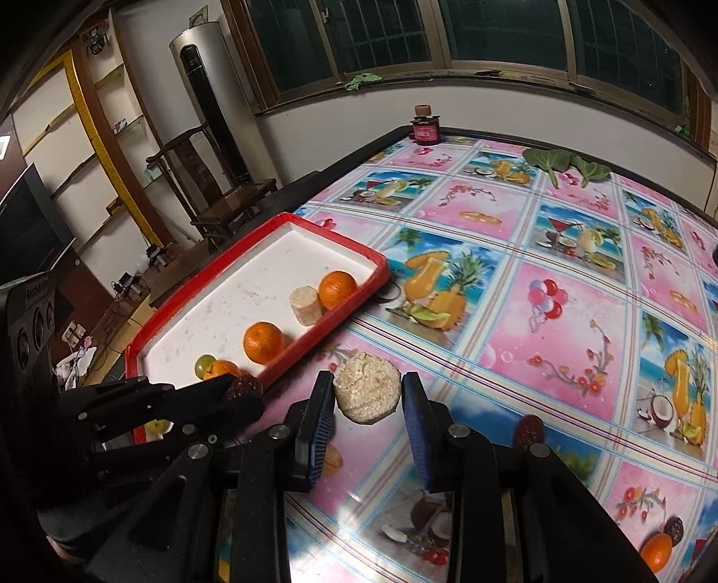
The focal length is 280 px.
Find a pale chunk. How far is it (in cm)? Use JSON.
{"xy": [367, 393], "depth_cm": 10.9}
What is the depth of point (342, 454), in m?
0.173
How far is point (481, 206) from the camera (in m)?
0.321
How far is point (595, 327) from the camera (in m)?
0.180
